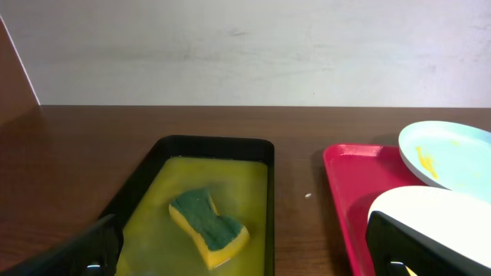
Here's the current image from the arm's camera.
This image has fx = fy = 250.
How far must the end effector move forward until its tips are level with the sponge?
Approximately 11.9 cm.
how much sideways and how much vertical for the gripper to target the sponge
Roughly 2.8 cm to the left and 13.2 cm down.
